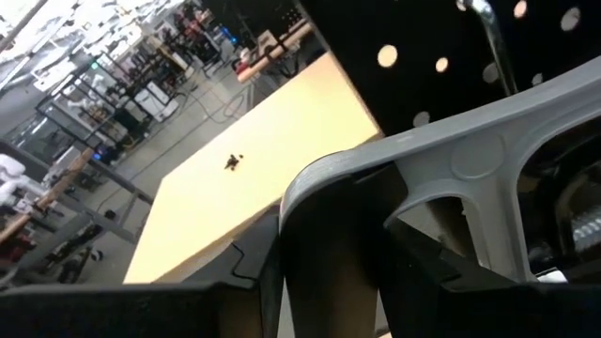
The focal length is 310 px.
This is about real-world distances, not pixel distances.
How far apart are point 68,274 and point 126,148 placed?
1755 millimetres

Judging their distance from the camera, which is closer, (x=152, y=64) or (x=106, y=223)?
(x=106, y=223)

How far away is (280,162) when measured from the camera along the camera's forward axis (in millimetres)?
937

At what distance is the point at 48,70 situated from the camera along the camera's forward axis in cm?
376.6

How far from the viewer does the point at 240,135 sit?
1284 millimetres

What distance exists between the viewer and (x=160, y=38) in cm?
419.0

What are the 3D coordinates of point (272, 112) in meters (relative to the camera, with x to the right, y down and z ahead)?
(-0.122, -0.243, 1.239)

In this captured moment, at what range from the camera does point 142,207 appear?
10.407 ft

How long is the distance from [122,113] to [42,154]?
1.058 meters

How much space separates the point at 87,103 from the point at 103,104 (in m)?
0.179

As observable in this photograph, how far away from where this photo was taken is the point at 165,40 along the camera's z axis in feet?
13.823

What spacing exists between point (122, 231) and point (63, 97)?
2.284 meters

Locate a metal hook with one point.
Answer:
[493, 42]

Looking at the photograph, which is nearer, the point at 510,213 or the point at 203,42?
the point at 510,213

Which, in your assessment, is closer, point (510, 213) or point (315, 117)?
point (510, 213)

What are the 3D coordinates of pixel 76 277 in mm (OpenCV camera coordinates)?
(-2463, 1148, 3272)

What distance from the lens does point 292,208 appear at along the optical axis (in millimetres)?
88

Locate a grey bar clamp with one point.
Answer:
[452,160]

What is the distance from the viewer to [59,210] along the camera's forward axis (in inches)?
110.33
